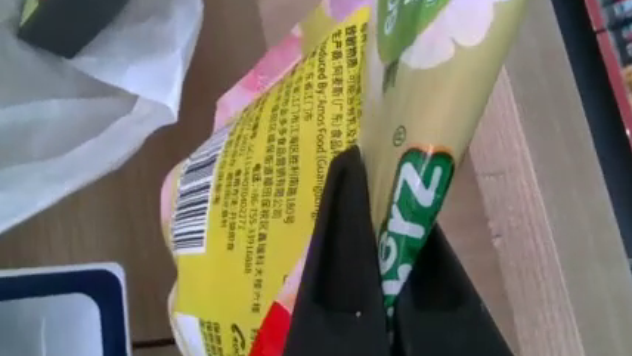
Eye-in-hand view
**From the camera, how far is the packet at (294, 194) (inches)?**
5.2

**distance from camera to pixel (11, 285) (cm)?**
24.0

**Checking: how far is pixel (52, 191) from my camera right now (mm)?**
268

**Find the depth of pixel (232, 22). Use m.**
0.459

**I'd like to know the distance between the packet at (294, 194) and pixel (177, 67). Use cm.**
20.0

